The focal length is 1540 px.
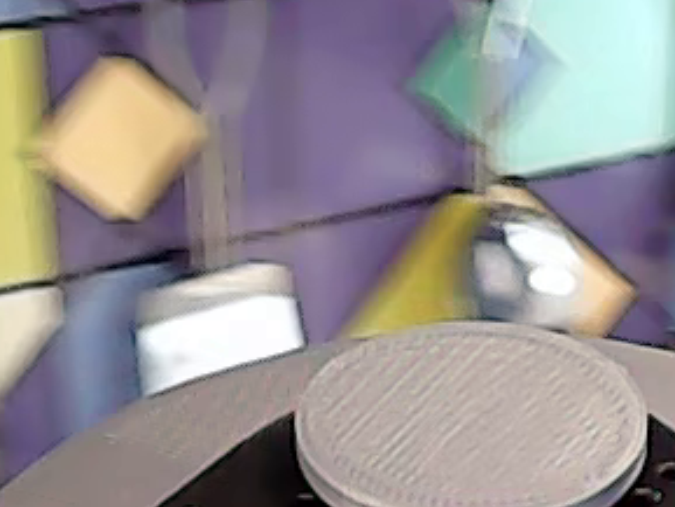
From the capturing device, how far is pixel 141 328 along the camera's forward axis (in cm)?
34.5

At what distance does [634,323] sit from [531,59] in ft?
0.274

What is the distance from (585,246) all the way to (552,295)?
44 millimetres

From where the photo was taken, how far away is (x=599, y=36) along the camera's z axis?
1.219ft

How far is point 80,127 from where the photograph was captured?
1.071 ft

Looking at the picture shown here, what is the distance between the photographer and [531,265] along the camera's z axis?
0.347 m

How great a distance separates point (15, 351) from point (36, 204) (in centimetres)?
3.3

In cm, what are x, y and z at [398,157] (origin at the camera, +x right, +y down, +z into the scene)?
(1.4, -2.2, 36.0)

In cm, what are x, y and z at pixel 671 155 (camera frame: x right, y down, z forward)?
(8.6, -2.5, 39.2)

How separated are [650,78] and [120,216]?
0.456 ft

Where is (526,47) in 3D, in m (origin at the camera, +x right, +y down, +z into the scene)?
(0.045, -0.049, 0.364)

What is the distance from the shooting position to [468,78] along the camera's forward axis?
0.361 m

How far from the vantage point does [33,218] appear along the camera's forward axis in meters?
0.329

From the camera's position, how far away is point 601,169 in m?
0.385

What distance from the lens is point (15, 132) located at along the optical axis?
321 millimetres

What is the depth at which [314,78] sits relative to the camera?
345 millimetres

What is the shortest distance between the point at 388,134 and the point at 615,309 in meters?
0.087
